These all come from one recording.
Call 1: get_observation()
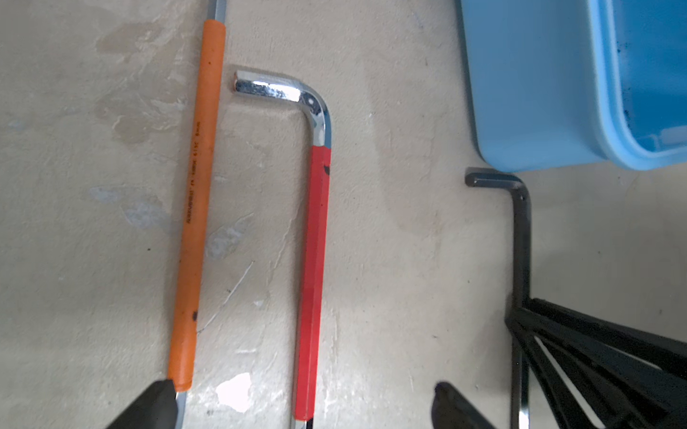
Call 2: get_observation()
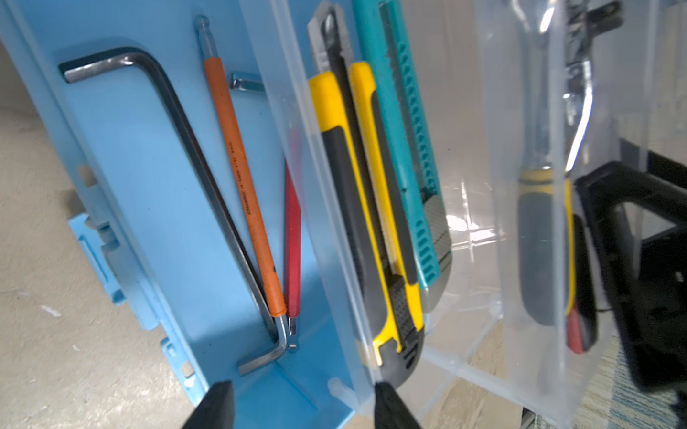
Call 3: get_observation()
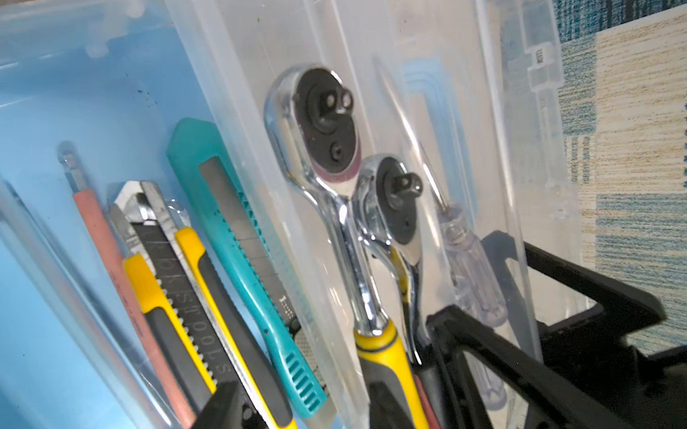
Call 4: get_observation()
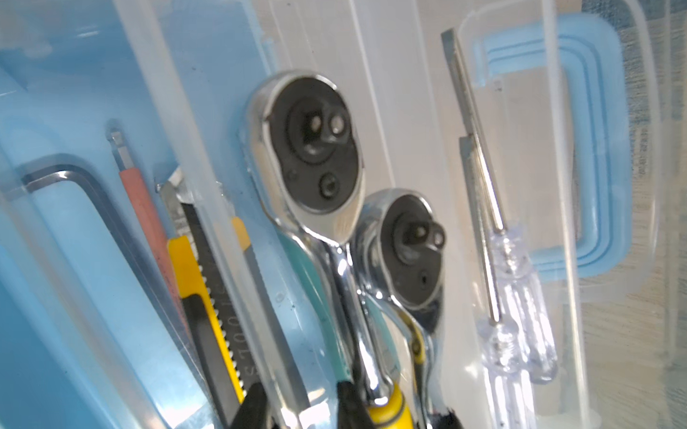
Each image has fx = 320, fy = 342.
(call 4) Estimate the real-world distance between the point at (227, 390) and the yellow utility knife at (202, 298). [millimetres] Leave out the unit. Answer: 38
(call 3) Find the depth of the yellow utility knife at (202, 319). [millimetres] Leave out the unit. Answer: 125
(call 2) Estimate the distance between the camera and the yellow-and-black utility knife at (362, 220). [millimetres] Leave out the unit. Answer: 136
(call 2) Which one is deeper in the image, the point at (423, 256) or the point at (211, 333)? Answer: point at (211, 333)
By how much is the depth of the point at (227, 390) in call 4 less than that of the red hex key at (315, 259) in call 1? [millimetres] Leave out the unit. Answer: 27
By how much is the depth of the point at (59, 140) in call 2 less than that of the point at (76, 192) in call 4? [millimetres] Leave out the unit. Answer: 63
